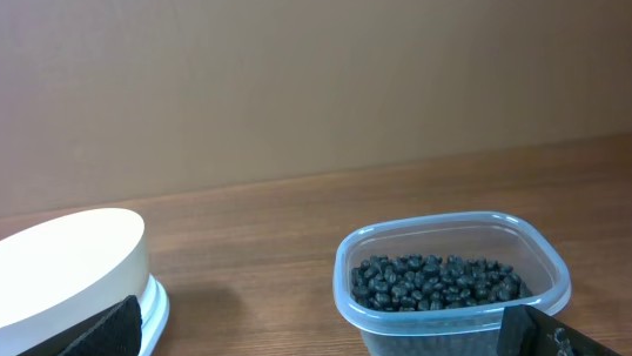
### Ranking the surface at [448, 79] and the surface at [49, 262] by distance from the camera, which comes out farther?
The surface at [448, 79].

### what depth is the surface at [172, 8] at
543 mm.

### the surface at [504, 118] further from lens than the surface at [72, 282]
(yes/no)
Yes.

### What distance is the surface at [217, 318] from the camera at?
368 mm.

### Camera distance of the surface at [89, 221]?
393 mm.

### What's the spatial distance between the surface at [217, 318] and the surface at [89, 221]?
166 mm.

